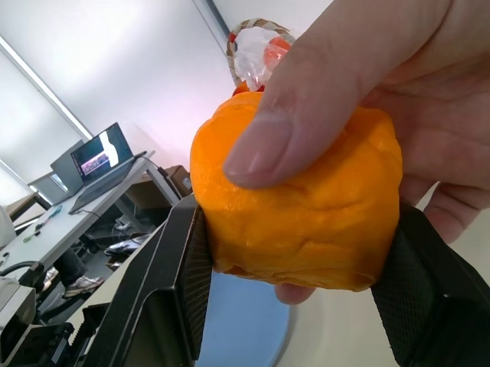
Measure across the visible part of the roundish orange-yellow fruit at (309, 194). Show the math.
True size ≈ 5.2 cm
Endpoints: (190, 176), (398, 208)
Apparent size = √((398 - 190)² + (208 - 176)²) = 210 px
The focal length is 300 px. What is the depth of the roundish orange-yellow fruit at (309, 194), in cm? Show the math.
Distance from the camera = focal length · true size / apparent size = 300 · 5.2 / 210 = 7.4 cm
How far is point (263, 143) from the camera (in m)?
0.063
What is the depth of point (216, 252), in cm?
8.1
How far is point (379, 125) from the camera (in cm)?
7.6
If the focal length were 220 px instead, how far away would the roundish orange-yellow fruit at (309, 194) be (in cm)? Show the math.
Distance from the camera = focal length · true size / apparent size = 220 · 5.2 / 210 = 5.4 cm
